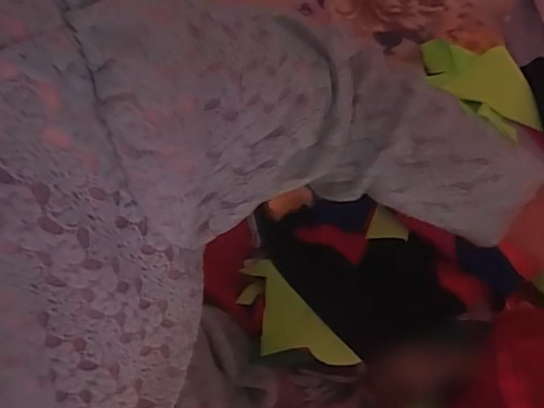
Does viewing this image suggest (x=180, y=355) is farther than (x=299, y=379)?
No

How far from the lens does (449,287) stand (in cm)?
54.5

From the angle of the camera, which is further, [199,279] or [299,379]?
[299,379]

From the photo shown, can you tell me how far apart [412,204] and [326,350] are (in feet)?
0.89

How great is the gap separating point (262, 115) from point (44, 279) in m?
0.13

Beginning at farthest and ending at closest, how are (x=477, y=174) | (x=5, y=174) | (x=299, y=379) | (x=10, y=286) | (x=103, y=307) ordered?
(x=299, y=379) > (x=477, y=174) > (x=103, y=307) > (x=10, y=286) > (x=5, y=174)

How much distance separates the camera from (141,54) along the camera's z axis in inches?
7.29

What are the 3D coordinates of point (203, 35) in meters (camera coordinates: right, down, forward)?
(-0.030, -0.075, 0.235)

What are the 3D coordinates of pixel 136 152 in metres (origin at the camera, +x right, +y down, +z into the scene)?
(-0.051, -0.020, 0.202)

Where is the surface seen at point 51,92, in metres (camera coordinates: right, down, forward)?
(-0.073, -0.037, 0.178)

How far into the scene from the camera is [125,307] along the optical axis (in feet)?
0.84

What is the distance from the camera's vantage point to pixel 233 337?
558 mm

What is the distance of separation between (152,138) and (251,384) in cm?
40.5

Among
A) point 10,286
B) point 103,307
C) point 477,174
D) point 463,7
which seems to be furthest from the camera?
point 463,7

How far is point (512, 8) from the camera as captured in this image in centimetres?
70.2

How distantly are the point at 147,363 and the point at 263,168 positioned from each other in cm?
12.5

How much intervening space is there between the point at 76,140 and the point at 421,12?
0.63 m

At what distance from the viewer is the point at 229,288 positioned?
1.883ft

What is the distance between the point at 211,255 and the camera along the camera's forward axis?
22.55 inches

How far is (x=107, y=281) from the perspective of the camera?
0.771 feet

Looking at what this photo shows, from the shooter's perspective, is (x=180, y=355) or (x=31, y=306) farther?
(x=180, y=355)

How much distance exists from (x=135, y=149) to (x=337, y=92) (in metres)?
0.15

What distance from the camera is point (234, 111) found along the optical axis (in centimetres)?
25.1
